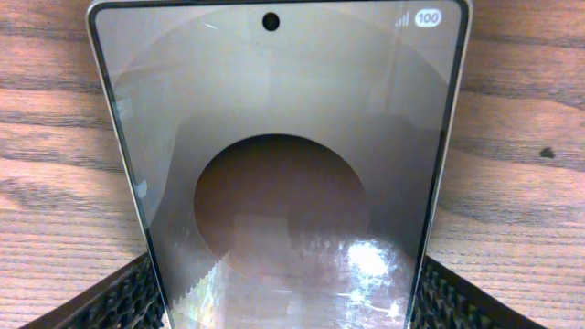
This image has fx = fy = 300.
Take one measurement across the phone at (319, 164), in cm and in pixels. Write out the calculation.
Real size ≈ 7.8 cm
Endpoints: (124, 164), (442, 164)
Apparent size = 442 − 124 = 318 px
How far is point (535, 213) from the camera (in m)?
0.088
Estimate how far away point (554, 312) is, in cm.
10.3
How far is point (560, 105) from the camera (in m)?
0.075
